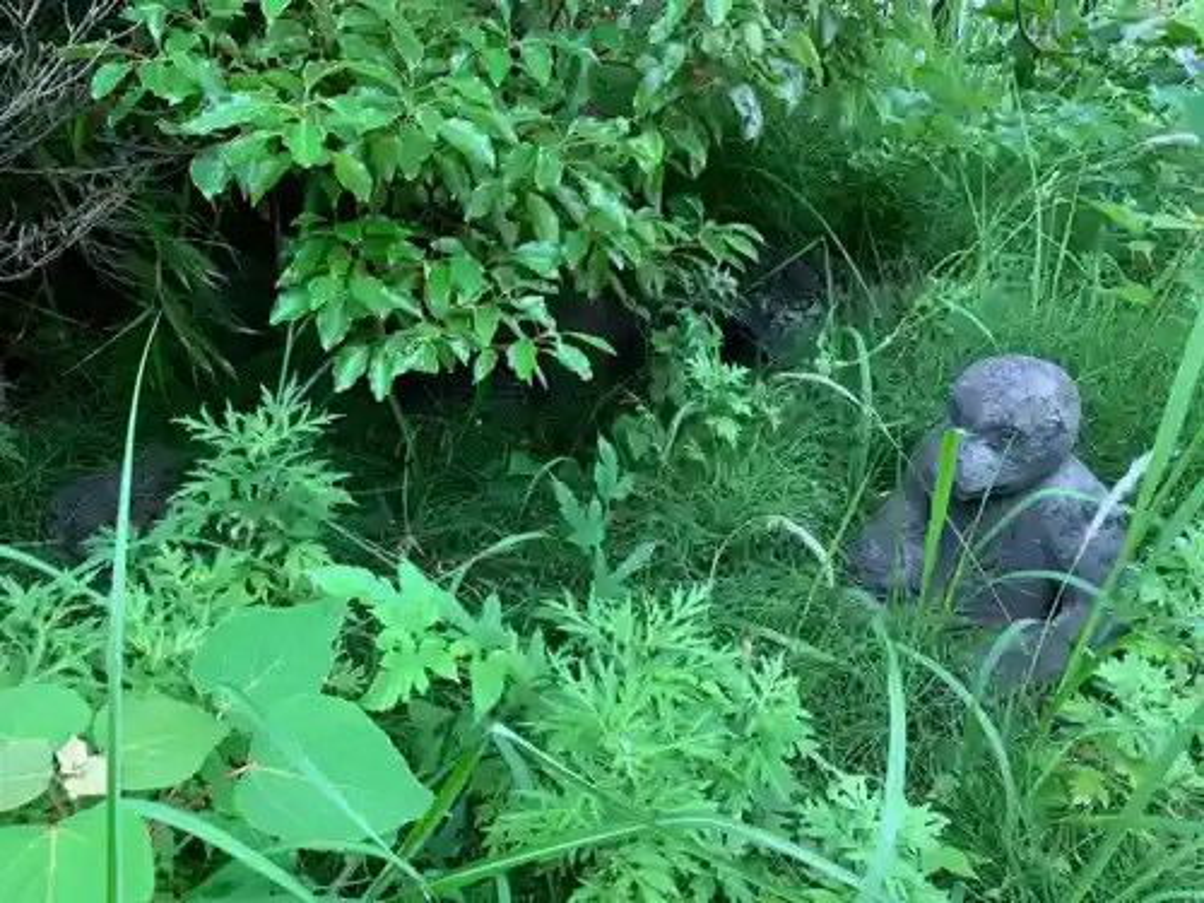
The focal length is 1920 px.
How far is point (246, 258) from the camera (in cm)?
317.6
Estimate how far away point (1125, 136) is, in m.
3.46
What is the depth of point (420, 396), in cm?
326.8
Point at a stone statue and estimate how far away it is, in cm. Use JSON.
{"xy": [990, 492], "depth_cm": 269.0}
